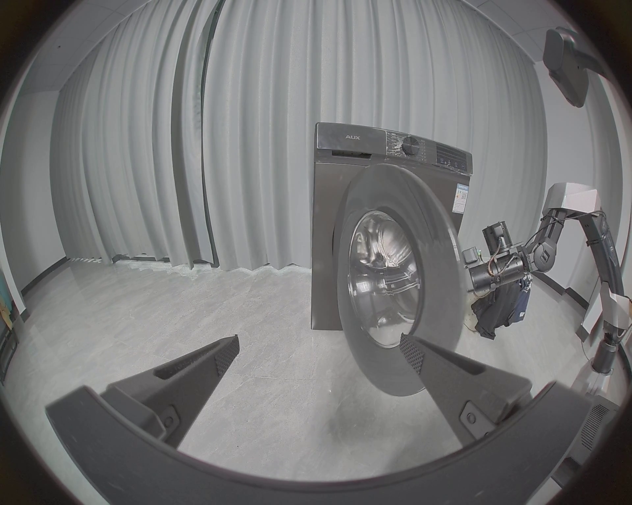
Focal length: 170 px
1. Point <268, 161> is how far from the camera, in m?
0.954m or so.
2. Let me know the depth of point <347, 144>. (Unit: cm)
The camera is 44.8cm from point <347, 144>.
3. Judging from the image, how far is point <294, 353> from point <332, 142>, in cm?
About 79.0cm.
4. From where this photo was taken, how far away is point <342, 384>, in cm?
Approximately 53.4cm.
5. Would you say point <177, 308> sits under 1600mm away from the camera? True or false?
True
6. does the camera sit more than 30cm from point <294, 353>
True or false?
True
